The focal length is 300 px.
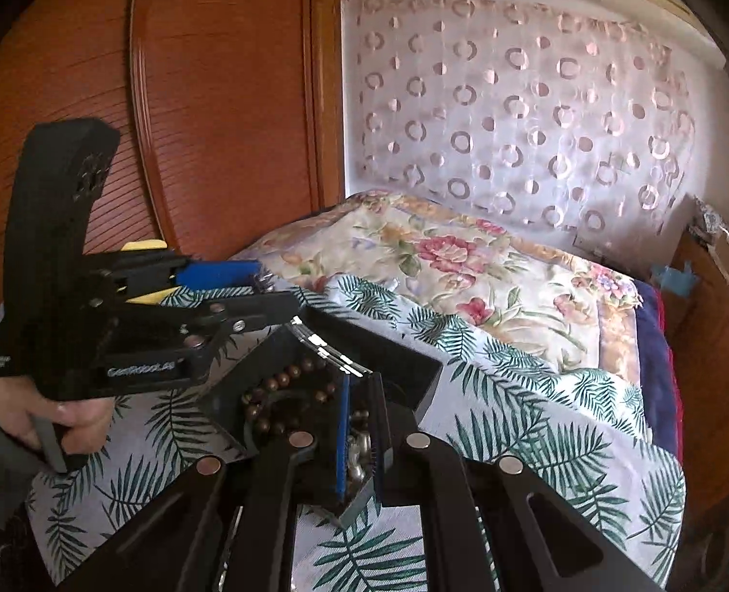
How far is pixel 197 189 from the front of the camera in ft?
2.628

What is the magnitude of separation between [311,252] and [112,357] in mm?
862

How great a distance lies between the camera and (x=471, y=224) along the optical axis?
118.3 cm

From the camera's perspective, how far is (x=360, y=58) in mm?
1612

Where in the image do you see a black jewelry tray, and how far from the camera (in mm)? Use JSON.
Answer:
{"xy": [398, 354], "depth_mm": 215}

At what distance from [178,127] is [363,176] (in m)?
1.665

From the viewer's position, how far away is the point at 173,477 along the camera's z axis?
171mm

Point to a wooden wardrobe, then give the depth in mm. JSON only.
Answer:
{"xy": [191, 127], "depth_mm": 685}

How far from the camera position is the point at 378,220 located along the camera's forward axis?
1.153 m

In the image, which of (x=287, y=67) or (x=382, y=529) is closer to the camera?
(x=382, y=529)

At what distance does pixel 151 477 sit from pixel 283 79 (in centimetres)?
122.3

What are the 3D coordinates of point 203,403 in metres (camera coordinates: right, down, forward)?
(-0.113, 0.075, 0.176)

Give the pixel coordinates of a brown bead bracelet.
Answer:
(273,383)

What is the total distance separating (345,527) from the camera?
0.141 metres

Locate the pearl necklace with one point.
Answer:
(357, 451)

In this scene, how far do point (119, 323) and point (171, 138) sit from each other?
864 mm

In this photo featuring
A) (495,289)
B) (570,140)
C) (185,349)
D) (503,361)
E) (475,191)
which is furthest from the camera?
(475,191)

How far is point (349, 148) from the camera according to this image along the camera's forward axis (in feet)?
6.866

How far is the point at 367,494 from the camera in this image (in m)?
0.154

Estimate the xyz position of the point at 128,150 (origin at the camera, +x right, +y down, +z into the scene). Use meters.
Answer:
(-0.657, -0.421, 0.562)

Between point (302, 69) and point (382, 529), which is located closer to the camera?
point (382, 529)
